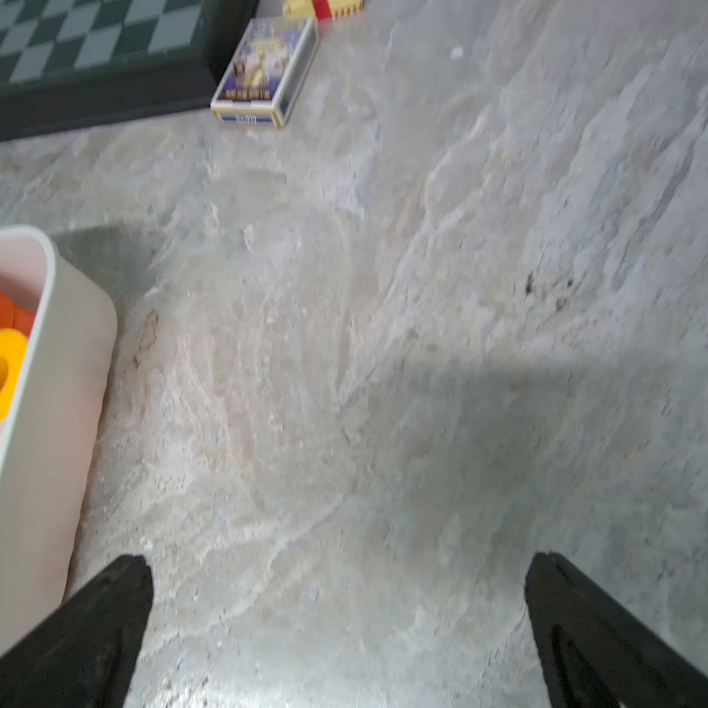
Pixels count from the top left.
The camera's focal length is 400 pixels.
1. sideways move needed to align with the storage box at <44, 429>?
15.3 cm left
2. What's the forward offset of the storage box at <44, 429> from the fingertips along the tool axis?
10.8 cm
